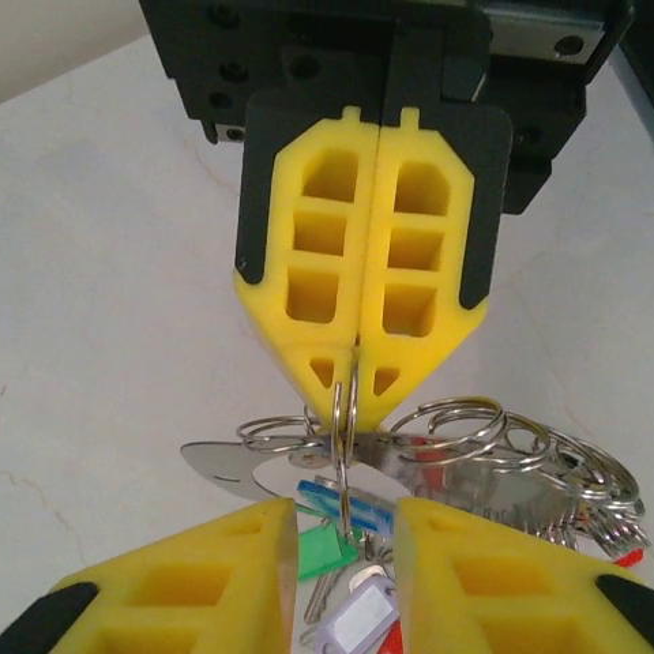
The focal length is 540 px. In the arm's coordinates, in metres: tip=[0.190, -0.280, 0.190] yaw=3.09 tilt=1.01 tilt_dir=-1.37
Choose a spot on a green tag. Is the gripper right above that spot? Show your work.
Green tag: at (326, 552)
Where the gripper would land: (496, 585)
Offset right in the picture ≈ -0.077 m
Offset up in the picture ≈ 0.017 m
Picture right, in the arm's axes = (cos(yaw), sin(yaw)) = (cos(3.09), sin(3.09)) = (-0.999, 0.052)
Picture up, in the arm's axes = (-sin(yaw), cos(yaw)) = (-0.052, -0.999)
Move = offset right * picture right + offset up * picture up = -0.077 * (-0.999, 0.052) + 0.017 * (-0.052, -0.999) = (0.076, -0.021) m
Goal = tip + move = (0.190, -0.280) + (0.076, -0.021) = (0.266, -0.301) m
Length of the move = sqrt(0.076^2 + (-0.021)^2) = 0.079 m
Lined up (within 0.02 m)? 0.079 >= 0.02, so no
